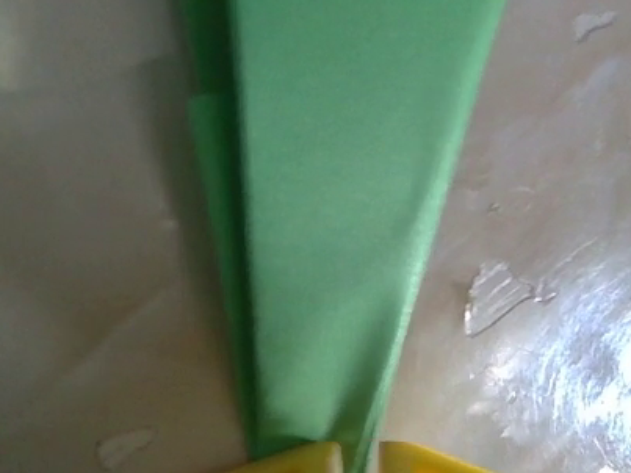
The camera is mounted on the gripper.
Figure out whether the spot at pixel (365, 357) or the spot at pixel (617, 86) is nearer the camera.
The spot at pixel (365, 357).
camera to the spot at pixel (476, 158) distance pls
About 91 mm from the camera.
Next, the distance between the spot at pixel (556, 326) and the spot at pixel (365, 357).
Around 54 mm, point to point.
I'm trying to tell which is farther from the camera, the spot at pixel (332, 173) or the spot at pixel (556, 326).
Probably the spot at pixel (556, 326).
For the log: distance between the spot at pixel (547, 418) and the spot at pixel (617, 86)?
Just about 71 mm.
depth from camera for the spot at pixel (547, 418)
The depth is 130 mm.
